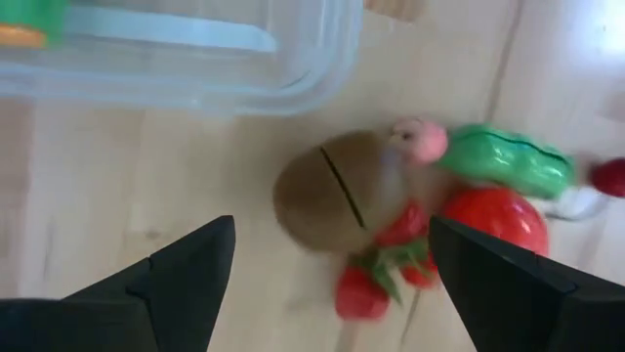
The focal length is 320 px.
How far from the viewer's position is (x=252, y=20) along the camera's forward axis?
158 mm

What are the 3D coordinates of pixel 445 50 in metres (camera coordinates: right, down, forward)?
(0.075, -0.071, 0.177)

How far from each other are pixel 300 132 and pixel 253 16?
62 mm

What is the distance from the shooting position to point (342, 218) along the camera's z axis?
0.465 ft

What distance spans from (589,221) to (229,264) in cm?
25.0

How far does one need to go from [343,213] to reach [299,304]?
0.083 metres

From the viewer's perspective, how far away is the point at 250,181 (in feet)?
0.567

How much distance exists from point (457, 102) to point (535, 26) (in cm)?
6.4

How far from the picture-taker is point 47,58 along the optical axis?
144mm

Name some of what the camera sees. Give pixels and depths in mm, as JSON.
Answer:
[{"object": "brown round kiwi", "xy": [336, 196], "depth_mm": 141}]

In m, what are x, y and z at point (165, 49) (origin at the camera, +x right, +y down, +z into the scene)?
(-0.072, -0.062, 0.153)

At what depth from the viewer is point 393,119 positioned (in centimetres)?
17.9

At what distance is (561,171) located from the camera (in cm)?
17.4

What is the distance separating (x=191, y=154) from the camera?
0.164 meters

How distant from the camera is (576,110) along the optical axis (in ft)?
0.653
